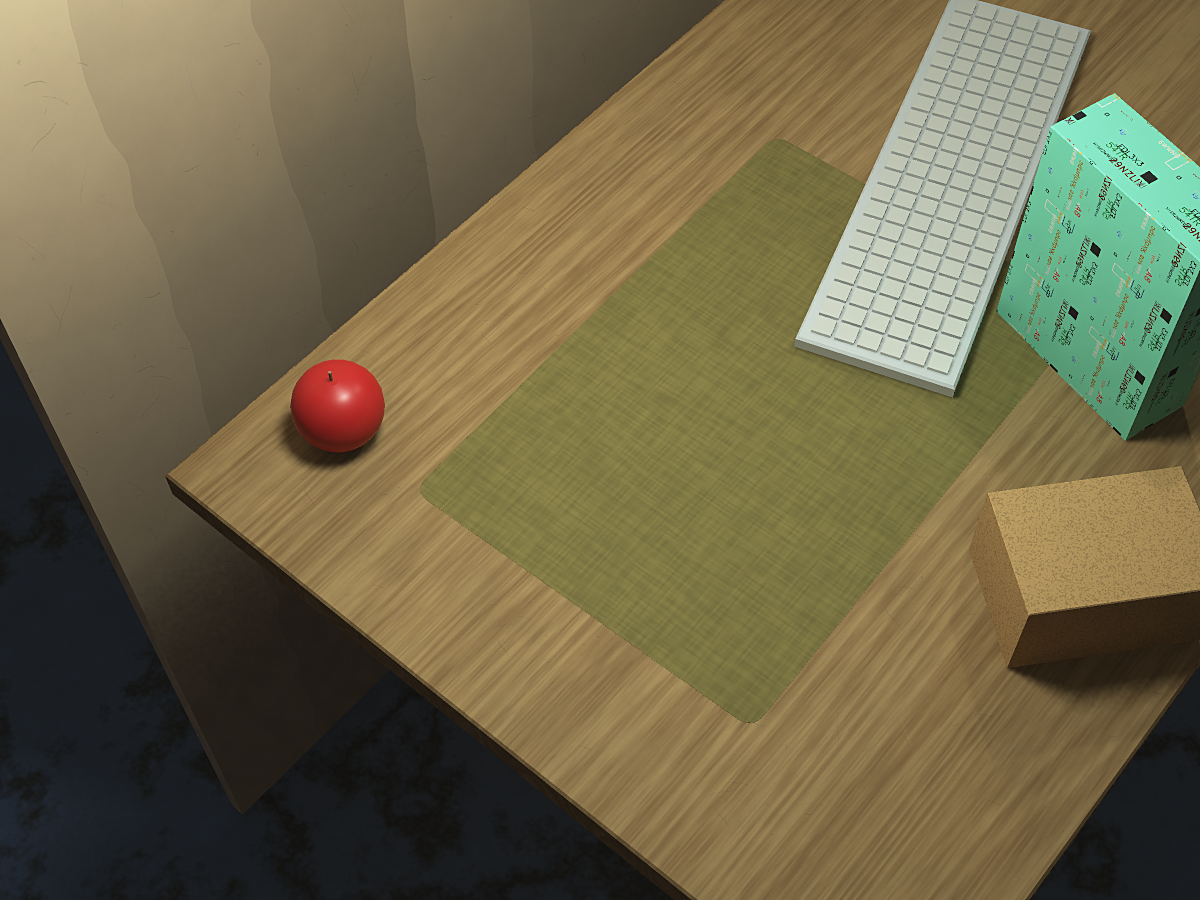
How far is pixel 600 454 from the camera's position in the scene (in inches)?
50.85

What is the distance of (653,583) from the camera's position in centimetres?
122.8

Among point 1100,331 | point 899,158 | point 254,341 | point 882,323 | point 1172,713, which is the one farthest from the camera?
point 1172,713

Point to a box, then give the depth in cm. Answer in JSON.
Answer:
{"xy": [1090, 566], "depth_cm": 114.2}

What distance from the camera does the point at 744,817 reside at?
1.128 meters

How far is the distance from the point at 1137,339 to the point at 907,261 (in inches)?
8.63

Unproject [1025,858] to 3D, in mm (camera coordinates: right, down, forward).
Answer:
(279, 268, 1110)

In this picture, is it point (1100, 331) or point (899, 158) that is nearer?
point (1100, 331)

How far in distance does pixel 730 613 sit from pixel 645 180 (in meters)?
0.424

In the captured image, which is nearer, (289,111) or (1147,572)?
(1147,572)

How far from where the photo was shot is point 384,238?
161.8 cm

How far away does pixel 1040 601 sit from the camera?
3.699 feet

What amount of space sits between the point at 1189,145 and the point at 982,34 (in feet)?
0.679

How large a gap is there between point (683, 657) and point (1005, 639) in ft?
0.737

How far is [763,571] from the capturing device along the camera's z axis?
1.233m

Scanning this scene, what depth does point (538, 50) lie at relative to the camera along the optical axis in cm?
165.0

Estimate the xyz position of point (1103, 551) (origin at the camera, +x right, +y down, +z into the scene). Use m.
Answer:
(0.341, 0.069, 1.148)

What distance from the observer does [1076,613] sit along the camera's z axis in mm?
1131
